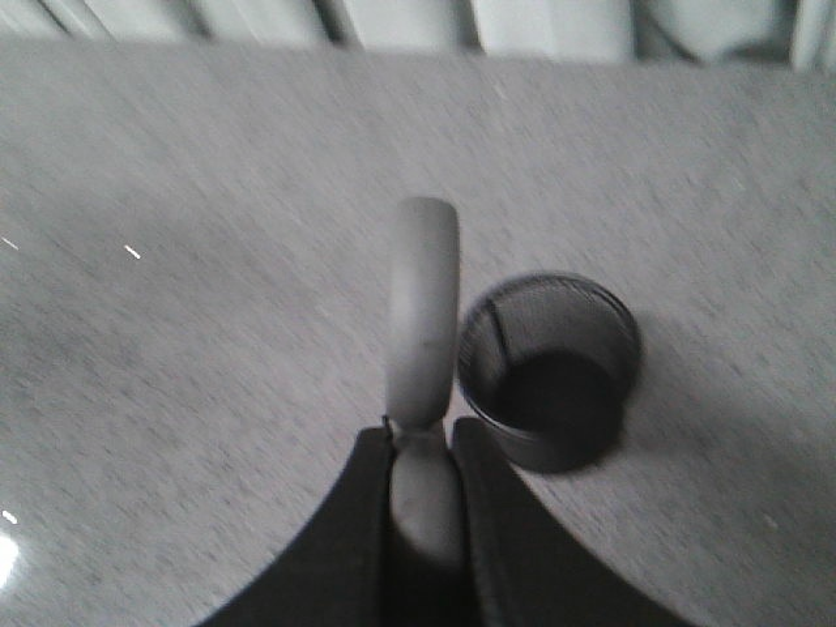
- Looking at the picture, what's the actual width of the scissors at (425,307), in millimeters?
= 10
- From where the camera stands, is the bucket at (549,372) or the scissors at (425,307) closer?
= scissors
